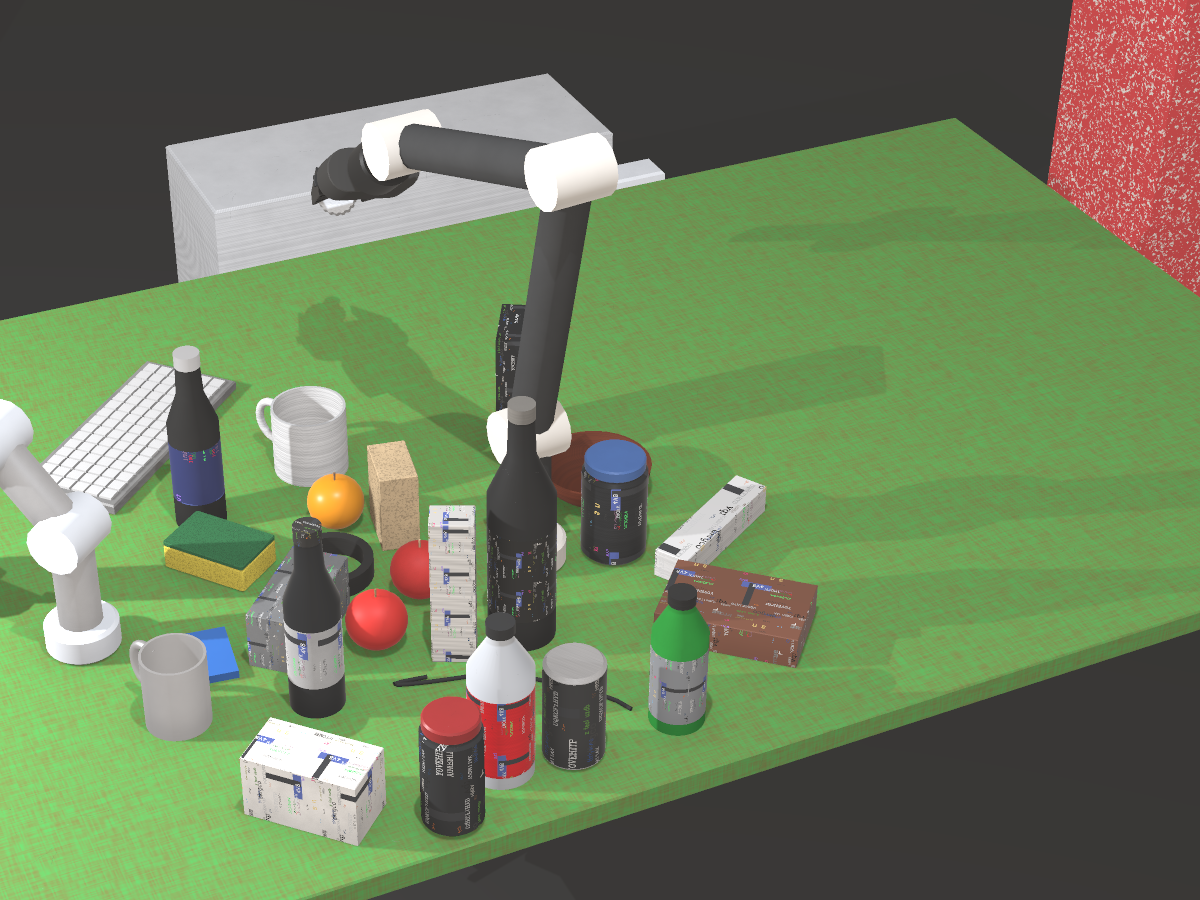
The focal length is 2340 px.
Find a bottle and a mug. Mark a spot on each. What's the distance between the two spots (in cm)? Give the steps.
Bottle: pixel (679, 665), depth ~ 240.9 cm
Mug: pixel (173, 685), depth ~ 239.9 cm
Difference across the image ~ 52.0 cm
Depth difference = 240.9 - 239.9 = 1.0 cm
Total distance = sqrt(difference across the image**2 + depth difference**2) = sqrt(52.0**2 + 1.0**2) = 52.0 cm
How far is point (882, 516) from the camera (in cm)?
279.9
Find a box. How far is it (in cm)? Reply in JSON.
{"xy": [712, 526], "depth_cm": 271.2}
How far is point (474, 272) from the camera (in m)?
3.267
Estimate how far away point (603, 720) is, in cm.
239.8
